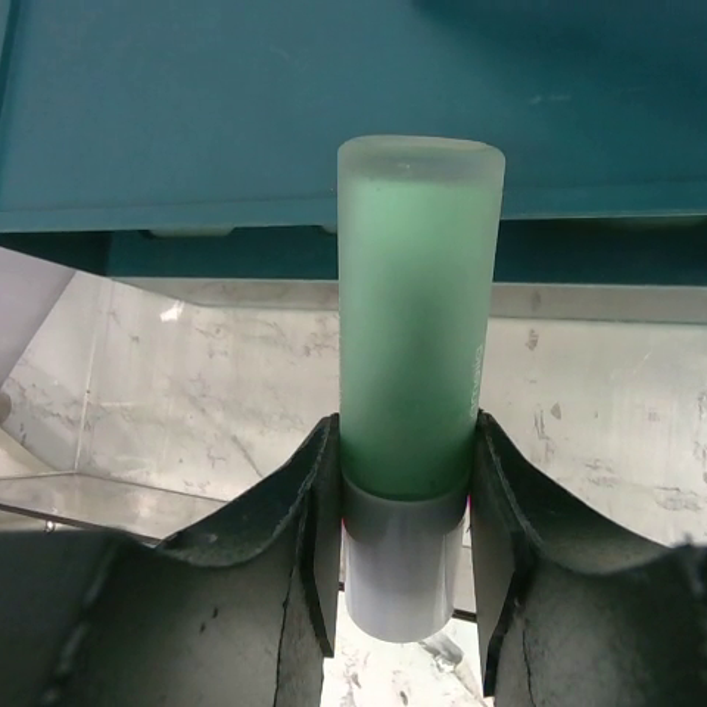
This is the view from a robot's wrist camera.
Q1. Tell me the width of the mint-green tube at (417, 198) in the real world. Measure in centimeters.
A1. 2.8

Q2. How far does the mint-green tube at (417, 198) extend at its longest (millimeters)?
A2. 72

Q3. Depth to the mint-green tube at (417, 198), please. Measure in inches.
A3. 3.8

